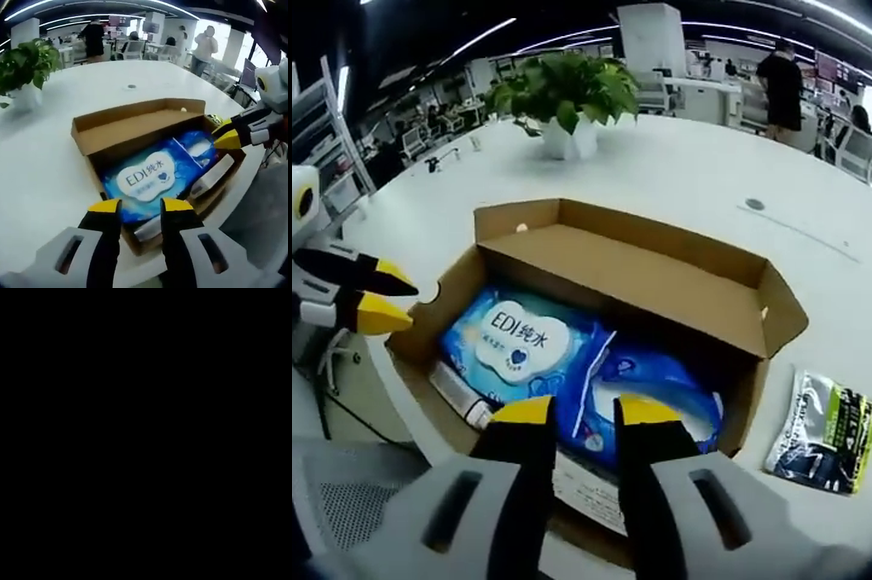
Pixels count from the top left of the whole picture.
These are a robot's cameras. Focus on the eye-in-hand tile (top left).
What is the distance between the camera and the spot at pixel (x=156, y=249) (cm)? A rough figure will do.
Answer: 17
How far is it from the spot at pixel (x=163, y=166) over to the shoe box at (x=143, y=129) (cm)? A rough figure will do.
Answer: 8
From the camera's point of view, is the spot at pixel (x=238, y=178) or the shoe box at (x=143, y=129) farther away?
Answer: spot at pixel (x=238, y=178)
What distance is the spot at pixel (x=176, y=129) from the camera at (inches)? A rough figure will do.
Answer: 11
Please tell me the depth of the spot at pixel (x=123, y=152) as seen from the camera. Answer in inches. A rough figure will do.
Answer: 9
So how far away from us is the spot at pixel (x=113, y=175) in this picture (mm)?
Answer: 218
